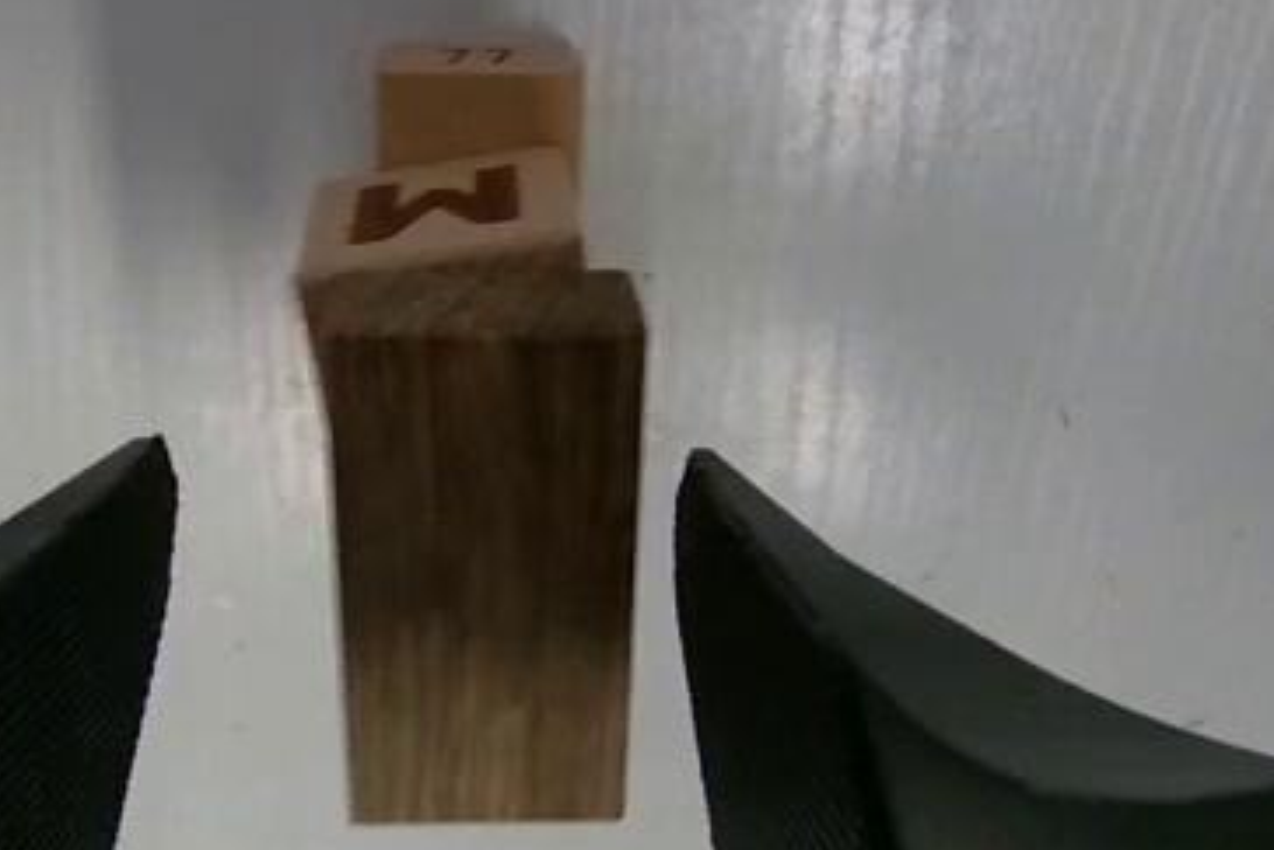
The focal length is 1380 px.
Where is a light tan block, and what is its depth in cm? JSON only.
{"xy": [449, 99], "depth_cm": 16.3}
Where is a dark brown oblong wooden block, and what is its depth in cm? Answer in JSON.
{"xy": [481, 390], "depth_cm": 12.6}
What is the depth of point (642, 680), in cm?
21.6
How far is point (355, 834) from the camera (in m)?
0.229
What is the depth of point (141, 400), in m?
0.194
